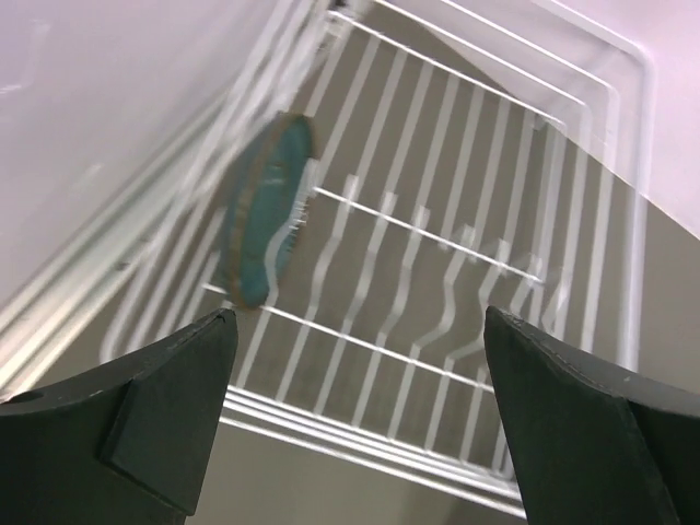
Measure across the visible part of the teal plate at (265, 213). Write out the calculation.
Actual size ~ 13.1 cm
Edges: (245, 308), (288, 113)
Apparent size = sqrt((288 - 245)**2 + (308 - 113)**2) = 200 px
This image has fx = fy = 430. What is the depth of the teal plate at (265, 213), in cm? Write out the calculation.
Depth = focal length * actual size / apparent size = 430 * 13.1 / 200 = 28.2 cm
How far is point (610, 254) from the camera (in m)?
0.453
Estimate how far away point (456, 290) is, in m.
0.384
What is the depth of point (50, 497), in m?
0.064
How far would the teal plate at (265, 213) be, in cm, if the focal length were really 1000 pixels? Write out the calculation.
Depth = focal length * actual size / apparent size = 1000 * 13.1 / 200 = 65.5 cm
